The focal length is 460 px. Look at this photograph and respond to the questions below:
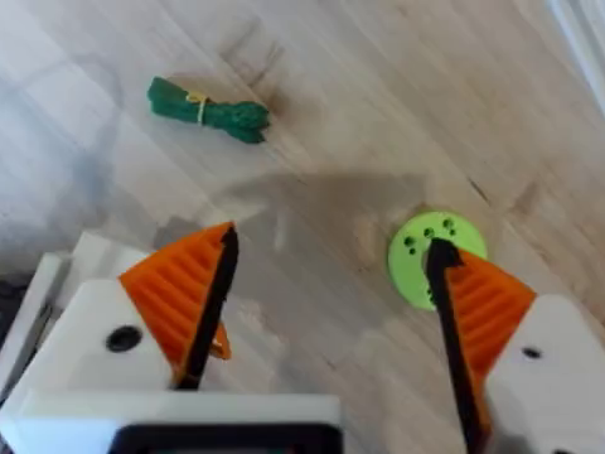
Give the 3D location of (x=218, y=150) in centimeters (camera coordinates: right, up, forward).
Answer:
(-7.3, 6.7, 40.7)

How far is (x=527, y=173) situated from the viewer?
0.42 meters

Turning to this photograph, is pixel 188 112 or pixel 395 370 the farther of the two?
pixel 395 370

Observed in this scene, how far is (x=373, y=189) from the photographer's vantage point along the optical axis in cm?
41.8

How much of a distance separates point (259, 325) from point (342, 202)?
135 millimetres

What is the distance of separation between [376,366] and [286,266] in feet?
0.41

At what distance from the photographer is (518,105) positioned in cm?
42.0

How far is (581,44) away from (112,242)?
43.0 cm

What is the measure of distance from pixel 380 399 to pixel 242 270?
17.7cm

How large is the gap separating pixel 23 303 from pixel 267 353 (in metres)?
0.24

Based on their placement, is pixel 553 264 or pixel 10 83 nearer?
pixel 10 83

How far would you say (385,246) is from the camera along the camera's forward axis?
0.42 meters

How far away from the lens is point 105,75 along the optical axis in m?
0.40

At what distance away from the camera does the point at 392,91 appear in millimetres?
412

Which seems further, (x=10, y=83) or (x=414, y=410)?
(x=414, y=410)

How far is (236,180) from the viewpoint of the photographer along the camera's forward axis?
16.16 inches

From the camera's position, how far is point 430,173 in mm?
420

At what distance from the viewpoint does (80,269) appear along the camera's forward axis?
0.766 feet

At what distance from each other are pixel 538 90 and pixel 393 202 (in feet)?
0.57

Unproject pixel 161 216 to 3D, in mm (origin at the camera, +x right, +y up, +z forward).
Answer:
(-122, 9, 410)

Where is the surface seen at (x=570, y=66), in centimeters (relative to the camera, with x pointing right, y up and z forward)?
(25.1, 15.1, 42.0)
